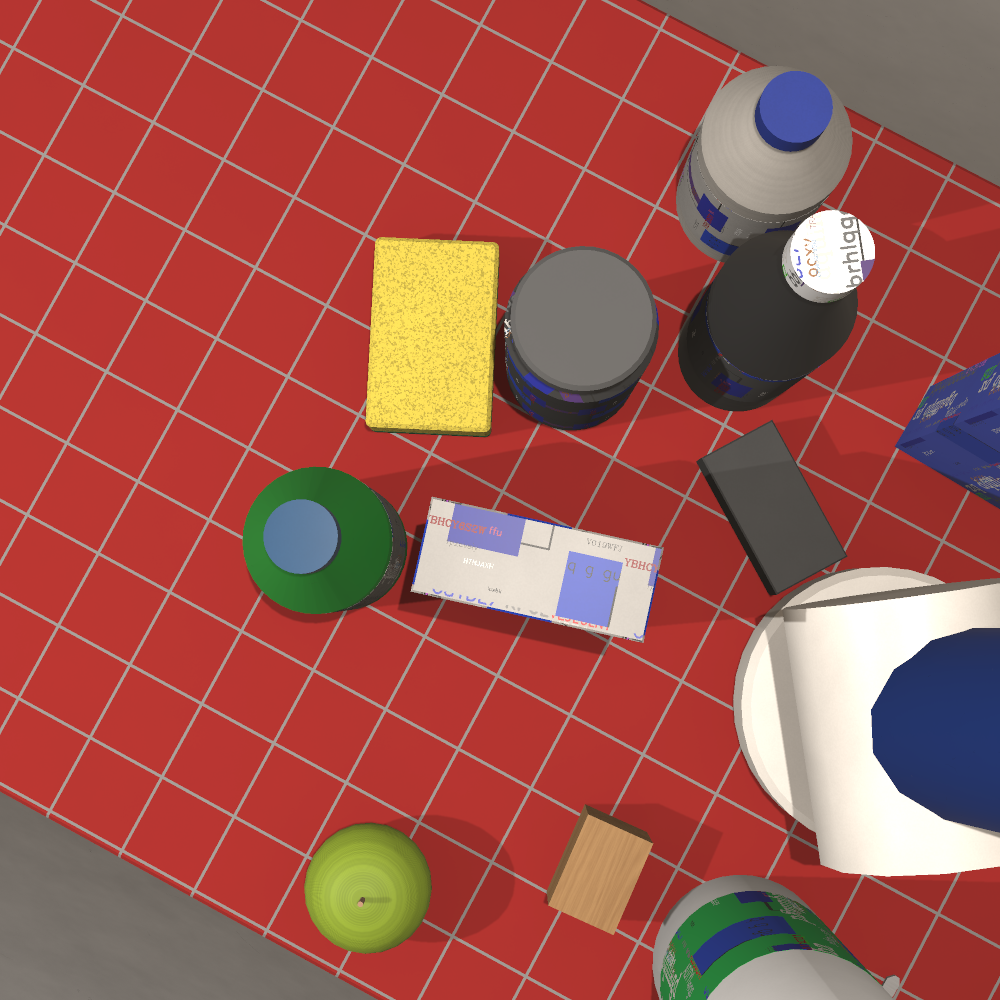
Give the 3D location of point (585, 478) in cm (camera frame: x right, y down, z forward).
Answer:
(4.3, -1.1, 76.3)

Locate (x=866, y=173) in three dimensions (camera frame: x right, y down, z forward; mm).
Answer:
(187, -167, 771)

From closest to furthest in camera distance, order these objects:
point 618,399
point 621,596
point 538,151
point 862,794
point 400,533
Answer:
point 621,596, point 862,794, point 618,399, point 400,533, point 538,151

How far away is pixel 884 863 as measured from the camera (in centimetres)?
61.6

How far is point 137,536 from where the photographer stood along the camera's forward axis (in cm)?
76.4

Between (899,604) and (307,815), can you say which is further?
(307,815)

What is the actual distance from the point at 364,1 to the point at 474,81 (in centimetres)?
7.1

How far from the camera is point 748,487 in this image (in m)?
0.738

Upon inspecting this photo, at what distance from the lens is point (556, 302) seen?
0.627 meters

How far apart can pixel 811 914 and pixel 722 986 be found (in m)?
0.116

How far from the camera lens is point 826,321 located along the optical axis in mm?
592

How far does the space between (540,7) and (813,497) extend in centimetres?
28.8

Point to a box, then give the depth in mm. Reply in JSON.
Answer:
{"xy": [771, 508], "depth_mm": 737}

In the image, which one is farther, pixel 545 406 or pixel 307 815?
pixel 307 815

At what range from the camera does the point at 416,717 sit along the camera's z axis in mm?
757

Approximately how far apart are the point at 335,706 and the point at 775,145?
13.56 inches

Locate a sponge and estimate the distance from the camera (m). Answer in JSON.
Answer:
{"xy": [433, 337], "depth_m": 0.740}

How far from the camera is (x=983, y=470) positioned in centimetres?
70.5

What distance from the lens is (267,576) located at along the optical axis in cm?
64.2
